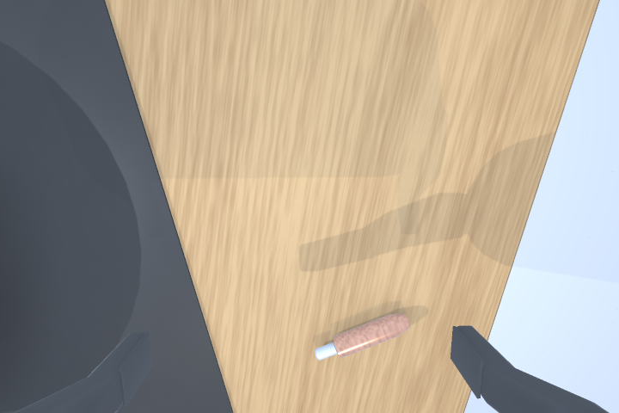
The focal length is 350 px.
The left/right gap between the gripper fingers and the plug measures 3.0 centimeters right.
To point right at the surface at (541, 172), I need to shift 10.6 centimeters right and 5.5 centimeters up.
